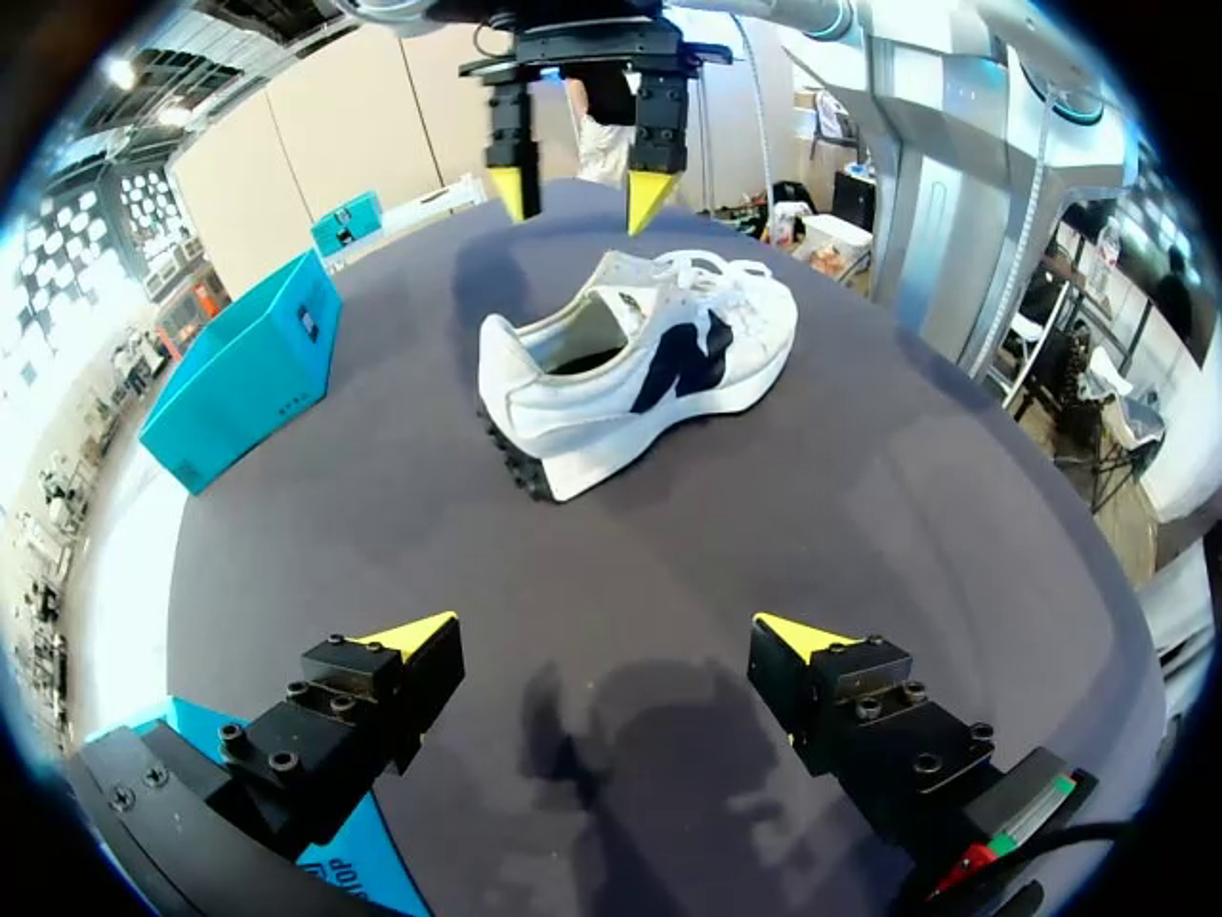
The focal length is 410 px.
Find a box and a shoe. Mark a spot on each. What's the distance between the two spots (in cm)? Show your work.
Box: at (354, 220), depth ≈ 115.8 cm
Shoe: at (673, 339), depth ≈ 24.4 cm
Offset in the image plane ≈ 139.6 cm
Depth offset = 115.8 - 24.4 = 91.4 cm
Straight-line distance = √(offset in the image plane² + depth offset²) = √(139.6² + 91.4²) = 166.9 cm
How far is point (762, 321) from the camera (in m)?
0.280
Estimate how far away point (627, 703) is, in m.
0.194
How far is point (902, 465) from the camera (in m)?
0.256
